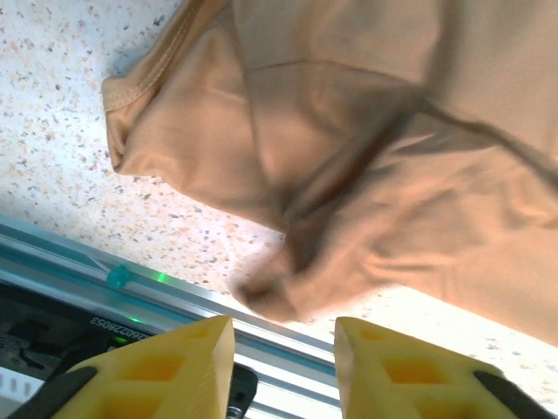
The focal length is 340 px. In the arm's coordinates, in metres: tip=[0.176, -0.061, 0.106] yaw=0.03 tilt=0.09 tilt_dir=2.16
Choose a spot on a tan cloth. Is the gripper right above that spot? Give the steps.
Tan cloth: at (382, 131)
Spot straight below the gripper: (293, 202)
Error right in the image ≈ 0.042 m
Error up in the image ≈ 0.038 m
Image right, in the arm's axes = (cos(yaw), sin(yaw)) = (cos(0.03), sin(0.03)) = (1.000, 0.030)
Image up, in the arm's axes = (-sin(yaw), cos(yaw)) = (-0.030, 1.000)
Move = error right · image right + error up · image up = 0.042 · (1.000, 0.030) + 0.038 · (-0.030, 1.000) = (0.041, 0.039) m
New position = tip + move = (0.176, -0.061) + (0.041, 0.039) = (0.217, -0.022) m
Length of the move = √(0.041² + 0.039²) = 0.057 m
Lined up (within 0.02 m)? 0.057 ≥ 0.02, so no
